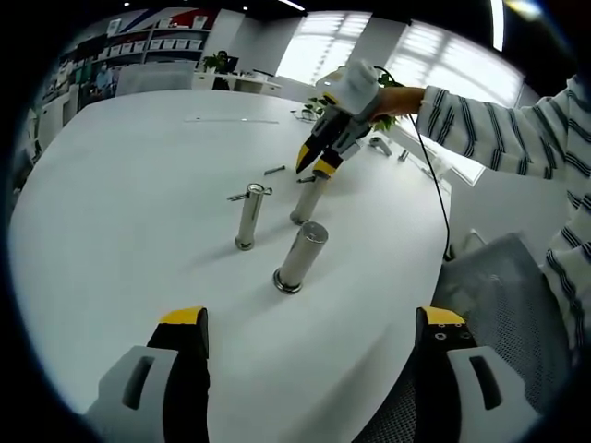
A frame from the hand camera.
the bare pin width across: 1.8 cm.
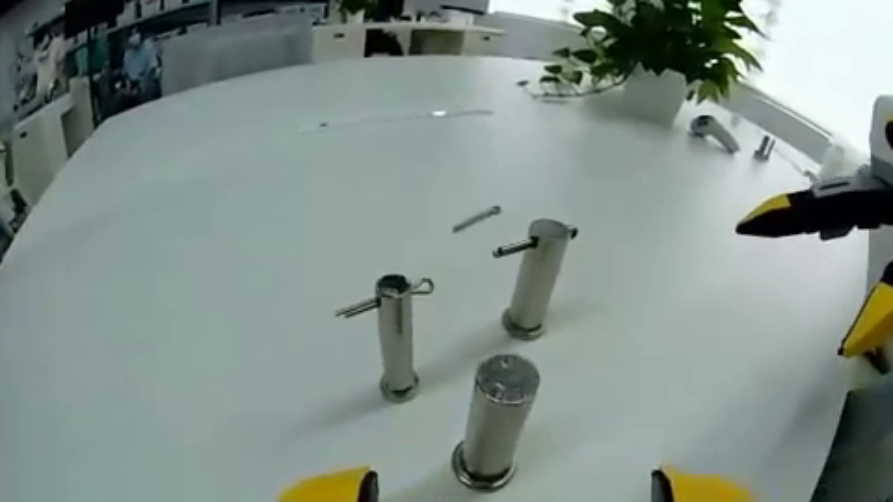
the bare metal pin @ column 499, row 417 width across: 1.7 cm.
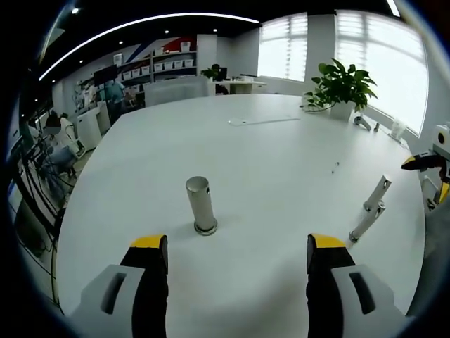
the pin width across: 1.9 cm.
